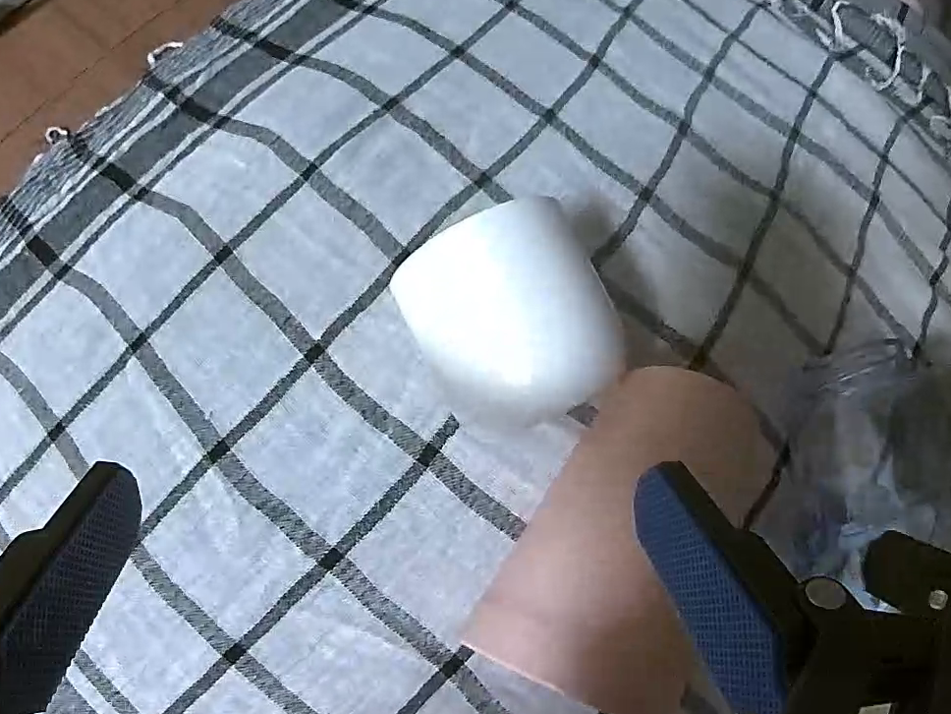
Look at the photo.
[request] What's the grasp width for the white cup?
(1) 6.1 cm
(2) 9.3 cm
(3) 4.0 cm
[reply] 1
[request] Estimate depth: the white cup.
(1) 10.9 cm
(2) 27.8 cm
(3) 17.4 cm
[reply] 3
